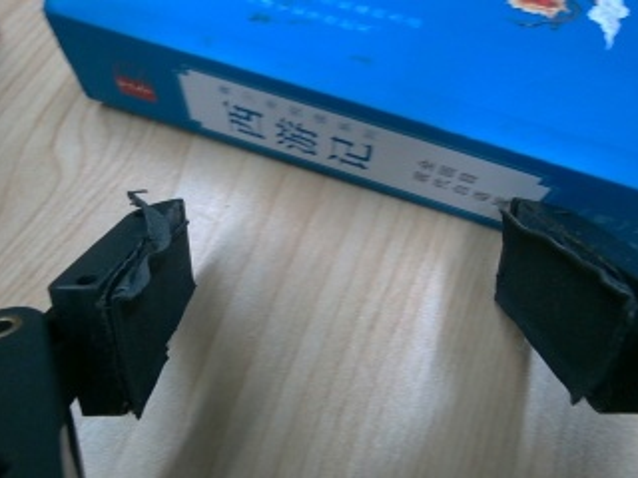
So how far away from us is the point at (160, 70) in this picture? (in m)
Roughly 0.105 m.

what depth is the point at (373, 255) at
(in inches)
Roughly 4.2 in.

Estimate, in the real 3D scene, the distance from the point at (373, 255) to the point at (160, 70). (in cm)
Roughly 6.9 cm.

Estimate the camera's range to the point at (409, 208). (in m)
Roughly 0.112 m.

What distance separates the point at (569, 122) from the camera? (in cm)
Roughly 9.1 cm.

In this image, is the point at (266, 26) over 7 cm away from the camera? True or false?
True.

